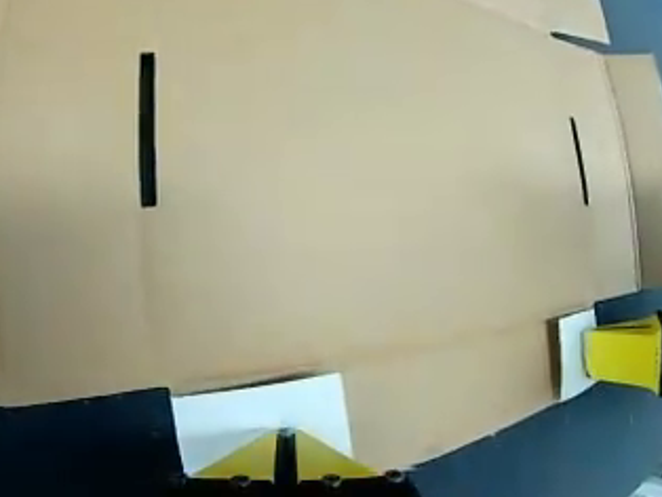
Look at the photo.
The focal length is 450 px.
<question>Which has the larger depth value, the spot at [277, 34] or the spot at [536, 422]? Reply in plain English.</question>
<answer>Comparing how far the spot at [277, 34] and the spot at [536, 422] are from the camera, the farther is the spot at [536, 422].</answer>
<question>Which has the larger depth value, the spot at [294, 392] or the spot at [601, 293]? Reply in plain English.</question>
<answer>Comparing how far the spot at [294, 392] and the spot at [601, 293] are from the camera, the farther is the spot at [601, 293].</answer>
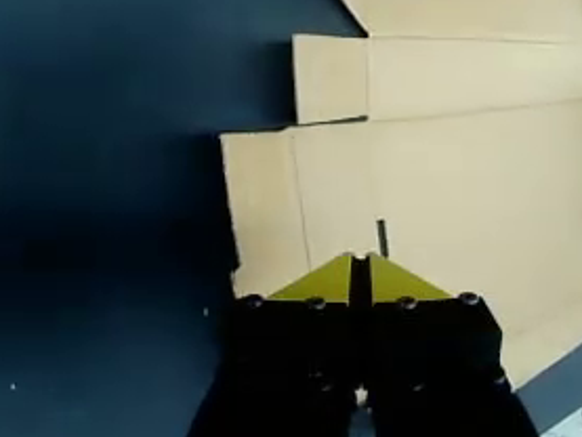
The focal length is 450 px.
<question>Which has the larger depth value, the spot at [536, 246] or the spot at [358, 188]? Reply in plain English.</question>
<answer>Comparing how far the spot at [536, 246] and the spot at [358, 188] are from the camera, the farther is the spot at [536, 246].</answer>
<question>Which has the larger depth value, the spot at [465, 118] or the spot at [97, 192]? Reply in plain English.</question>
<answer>Comparing how far the spot at [465, 118] and the spot at [97, 192] are from the camera, the farther is the spot at [465, 118].</answer>
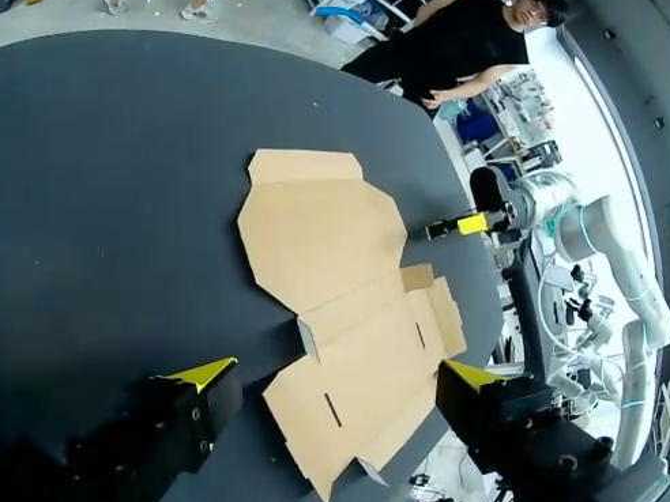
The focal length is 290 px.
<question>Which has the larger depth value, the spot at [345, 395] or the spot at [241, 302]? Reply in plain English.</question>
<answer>Comparing how far the spot at [345, 395] and the spot at [241, 302] are from the camera, the farther is the spot at [345, 395].</answer>
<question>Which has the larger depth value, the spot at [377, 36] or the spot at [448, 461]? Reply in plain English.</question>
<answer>Comparing how far the spot at [377, 36] and the spot at [448, 461] are from the camera, the farther is the spot at [377, 36].</answer>
